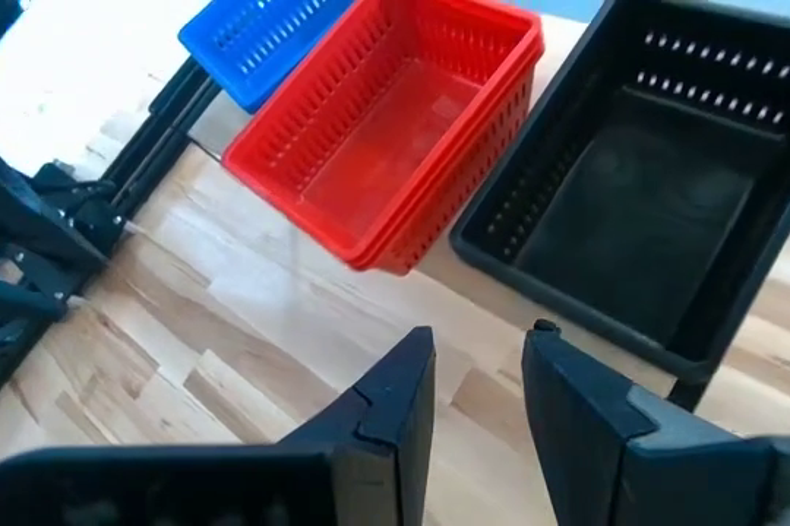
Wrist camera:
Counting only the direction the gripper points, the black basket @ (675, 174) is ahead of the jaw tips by 15.0 centimetres.
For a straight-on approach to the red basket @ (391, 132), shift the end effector 4.2 centimetres to the left and 2.6 centimetres up.
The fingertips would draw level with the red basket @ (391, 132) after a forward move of 24.9 centimetres.
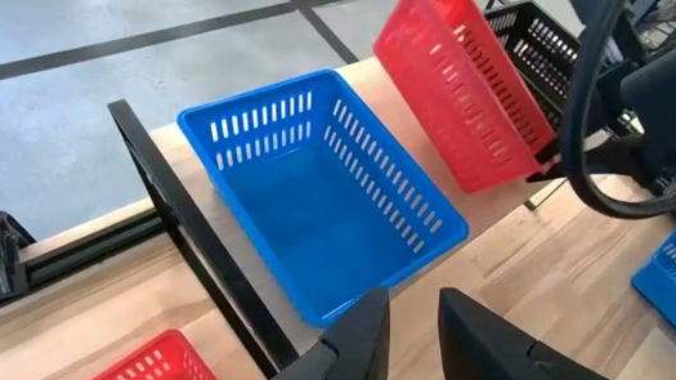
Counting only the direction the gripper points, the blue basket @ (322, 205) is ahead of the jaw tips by 19.5 centimetres.
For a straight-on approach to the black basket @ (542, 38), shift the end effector 15.2 centimetres to the right and 10.1 centimetres up.
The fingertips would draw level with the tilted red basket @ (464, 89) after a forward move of 21.8 centimetres.
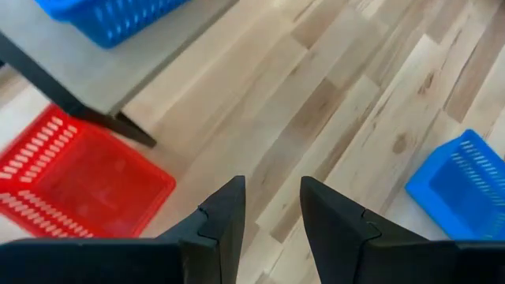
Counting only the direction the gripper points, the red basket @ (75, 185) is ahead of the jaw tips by 16.9 centimetres.
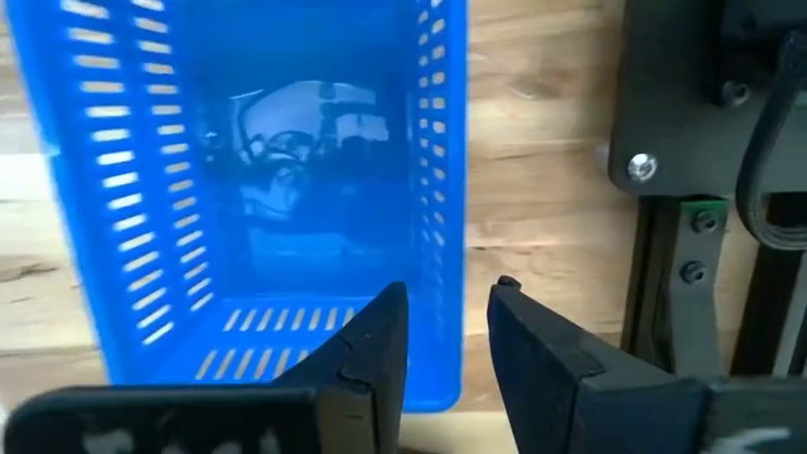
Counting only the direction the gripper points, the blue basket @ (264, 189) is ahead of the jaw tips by 7.0 centimetres.
